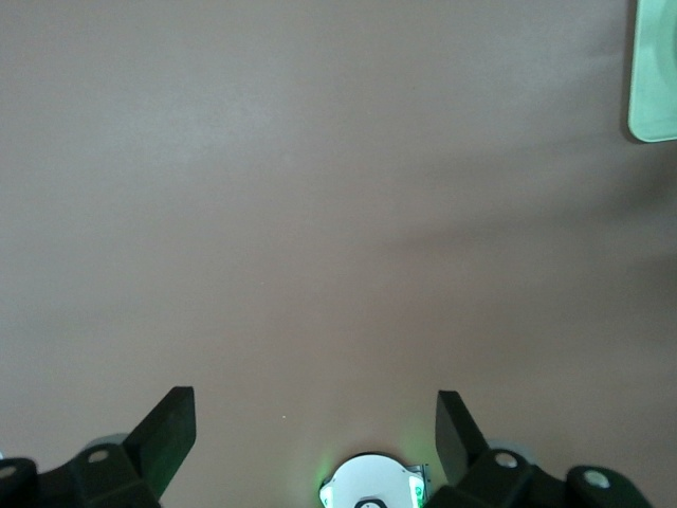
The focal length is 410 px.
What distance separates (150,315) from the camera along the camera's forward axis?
655mm

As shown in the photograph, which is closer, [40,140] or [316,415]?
[40,140]

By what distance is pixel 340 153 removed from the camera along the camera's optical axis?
0.583m

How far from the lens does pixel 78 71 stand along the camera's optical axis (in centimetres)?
55.5

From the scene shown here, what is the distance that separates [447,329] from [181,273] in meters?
0.430

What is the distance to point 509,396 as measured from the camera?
0.690 m

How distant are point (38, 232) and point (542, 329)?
2.625 ft

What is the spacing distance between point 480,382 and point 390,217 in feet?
1.055

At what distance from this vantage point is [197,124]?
574mm

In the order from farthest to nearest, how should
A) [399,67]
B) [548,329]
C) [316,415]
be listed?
1. [316,415]
2. [548,329]
3. [399,67]

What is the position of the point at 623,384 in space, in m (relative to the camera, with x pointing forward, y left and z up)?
(0.682, -0.473, -0.212)

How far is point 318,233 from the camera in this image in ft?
2.019

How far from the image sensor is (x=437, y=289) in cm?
63.9

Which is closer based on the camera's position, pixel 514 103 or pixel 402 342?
pixel 514 103

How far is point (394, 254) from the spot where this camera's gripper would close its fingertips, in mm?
473

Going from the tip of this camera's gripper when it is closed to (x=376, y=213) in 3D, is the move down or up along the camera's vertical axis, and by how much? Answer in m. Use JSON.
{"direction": "up", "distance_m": 0.129}

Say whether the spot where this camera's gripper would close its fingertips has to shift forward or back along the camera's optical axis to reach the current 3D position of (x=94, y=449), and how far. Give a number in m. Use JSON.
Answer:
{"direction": "back", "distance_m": 0.058}

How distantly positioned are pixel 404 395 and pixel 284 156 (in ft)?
1.428

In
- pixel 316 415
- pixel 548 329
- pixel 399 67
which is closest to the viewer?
pixel 399 67

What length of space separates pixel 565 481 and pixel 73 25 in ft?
2.307

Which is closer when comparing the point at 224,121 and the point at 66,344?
the point at 224,121

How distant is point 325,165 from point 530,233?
32.2 centimetres

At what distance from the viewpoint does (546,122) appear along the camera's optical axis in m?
0.569

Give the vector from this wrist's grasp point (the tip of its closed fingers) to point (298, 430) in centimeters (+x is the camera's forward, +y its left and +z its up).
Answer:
(55.0, 6.5, -23.8)

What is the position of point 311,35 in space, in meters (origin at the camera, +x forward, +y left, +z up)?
(0.541, 0.040, 0.296)

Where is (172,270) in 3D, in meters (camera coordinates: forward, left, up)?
(0.633, 0.262, -0.018)

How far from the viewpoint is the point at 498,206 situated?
60.3 centimetres
